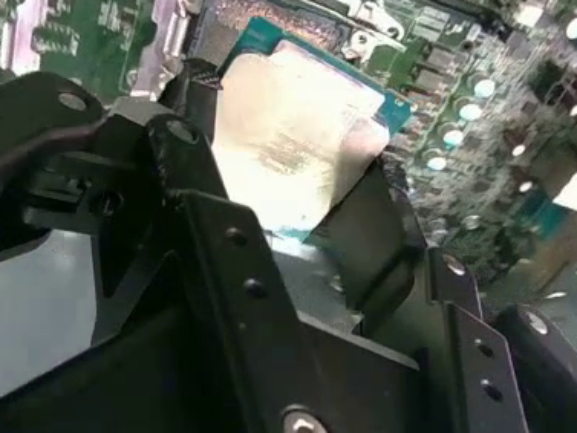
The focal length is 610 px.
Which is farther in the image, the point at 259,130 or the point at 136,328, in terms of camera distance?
the point at 259,130

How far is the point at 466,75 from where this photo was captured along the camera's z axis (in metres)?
0.26

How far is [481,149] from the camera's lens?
0.28m

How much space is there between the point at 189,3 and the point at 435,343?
0.592 ft

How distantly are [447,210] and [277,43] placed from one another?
0.649ft

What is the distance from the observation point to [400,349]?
0.11 m

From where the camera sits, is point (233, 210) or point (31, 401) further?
point (233, 210)

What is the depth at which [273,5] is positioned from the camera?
234 mm

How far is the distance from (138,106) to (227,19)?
0.422ft

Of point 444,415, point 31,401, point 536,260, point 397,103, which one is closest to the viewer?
point 31,401

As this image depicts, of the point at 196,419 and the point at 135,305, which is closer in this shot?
the point at 196,419

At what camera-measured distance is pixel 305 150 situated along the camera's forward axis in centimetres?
14.7

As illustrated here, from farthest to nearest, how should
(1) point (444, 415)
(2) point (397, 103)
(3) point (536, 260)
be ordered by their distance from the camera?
(3) point (536, 260) > (2) point (397, 103) > (1) point (444, 415)

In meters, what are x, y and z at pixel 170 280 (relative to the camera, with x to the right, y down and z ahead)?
(-0.017, 0.009, 0.088)

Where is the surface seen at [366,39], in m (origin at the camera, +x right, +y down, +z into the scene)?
(0.031, -0.072, 0.243)

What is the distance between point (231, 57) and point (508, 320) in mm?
78

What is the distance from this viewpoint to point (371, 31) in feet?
0.80

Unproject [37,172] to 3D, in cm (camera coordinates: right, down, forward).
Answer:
(-4.0, -0.7, 9.4)

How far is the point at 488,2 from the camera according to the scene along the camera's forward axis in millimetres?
238

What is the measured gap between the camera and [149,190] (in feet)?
0.33

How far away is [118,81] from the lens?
0.26 m

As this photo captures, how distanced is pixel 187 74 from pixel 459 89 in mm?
165
